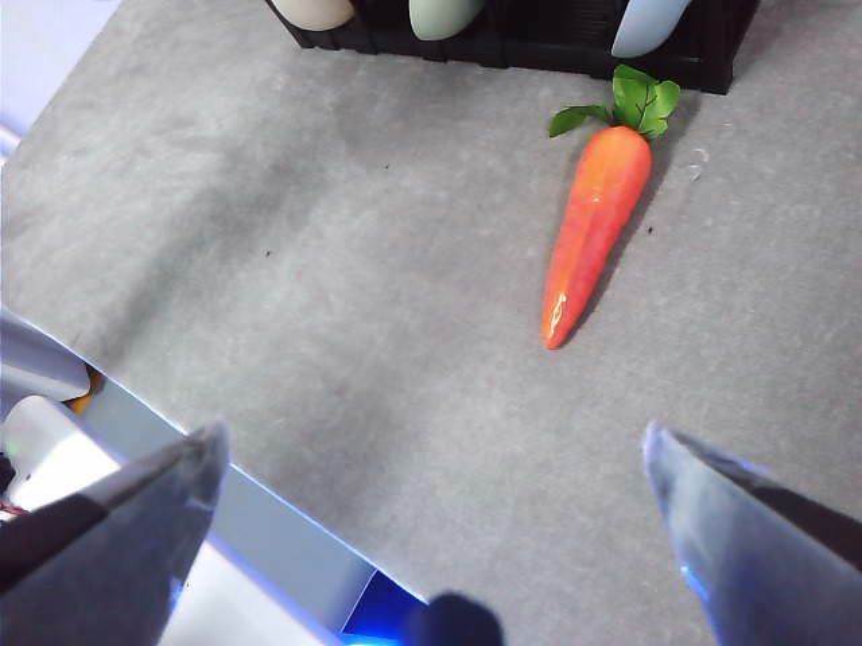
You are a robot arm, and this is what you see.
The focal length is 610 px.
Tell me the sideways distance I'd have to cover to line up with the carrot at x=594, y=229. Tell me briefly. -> About 9.2 centimeters right, I think.
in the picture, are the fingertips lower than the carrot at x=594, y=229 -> Yes.
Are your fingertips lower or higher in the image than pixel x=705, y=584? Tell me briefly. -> In the image, the fingertips appear higher than pixel x=705, y=584.
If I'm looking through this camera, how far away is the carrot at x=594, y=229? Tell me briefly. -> Around 36.2 centimeters.
